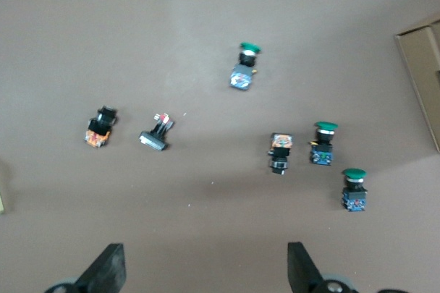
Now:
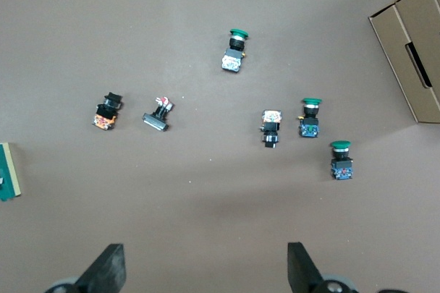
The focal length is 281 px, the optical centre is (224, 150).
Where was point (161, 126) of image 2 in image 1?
[160, 146]
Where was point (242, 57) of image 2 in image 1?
[252, 74]
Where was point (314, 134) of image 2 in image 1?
[327, 162]
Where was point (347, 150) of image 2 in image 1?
[361, 181]
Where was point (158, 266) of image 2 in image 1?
[151, 291]
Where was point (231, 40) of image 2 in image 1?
[242, 55]
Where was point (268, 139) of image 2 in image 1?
[277, 165]
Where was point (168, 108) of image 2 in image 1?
[168, 126]
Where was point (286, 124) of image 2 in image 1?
[296, 149]
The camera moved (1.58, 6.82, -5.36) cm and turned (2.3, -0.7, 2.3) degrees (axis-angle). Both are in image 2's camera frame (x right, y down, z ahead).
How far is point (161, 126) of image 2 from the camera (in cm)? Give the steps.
Same point in image 1: (160, 146)
Lens distortion: small
Without the rotation = (160, 146) rotated by (-2.3, 0.7, -2.3) degrees = (164, 160)
Shift in y = 160 - 126 = 34 px
Pixels from centre = 160 - 150 = 10 px
Depth = (focal length * move down - pixels from centre * move ahead) / shift = (281 * 6.82 - 10 * (-5.36)) / 34 = (1916.42 - (-53.6)) / 34 = 1970.02 / 34 = 57.9 cm
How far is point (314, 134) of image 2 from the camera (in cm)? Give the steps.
Same point in image 1: (327, 162)
Lens distortion: small
Without the rotation = (327, 162) rotated by (-2.3, 0.7, -2.3) degrees = (332, 169)
Shift in y = 169 - 134 = 35 px
Pixels from centre = 169 - 150 = 19 px
Depth = (focal length * move down - pixels from centre * move ahead) / shift = (281 * 6.82 - 19 * (-5.36)) / 35 = (1916.42 - (-101.84)) / 35 = 2018.26 / 35 = 57.7 cm
